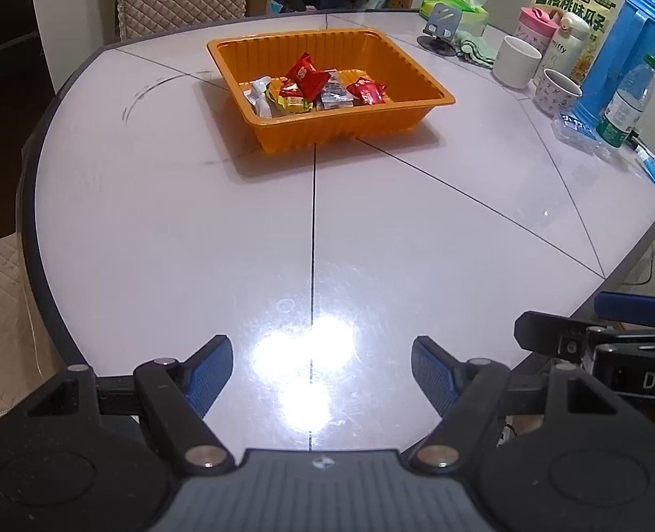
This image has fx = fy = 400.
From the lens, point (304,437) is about 11 inches away.
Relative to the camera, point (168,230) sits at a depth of 15 inches.
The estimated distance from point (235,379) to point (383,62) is 20 inches.
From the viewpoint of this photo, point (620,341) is 5 inches away.
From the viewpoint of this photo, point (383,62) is 21 inches away.
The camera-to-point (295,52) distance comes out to 20 inches.
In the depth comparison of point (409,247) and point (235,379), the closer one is point (235,379).
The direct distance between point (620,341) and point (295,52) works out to 22 inches.
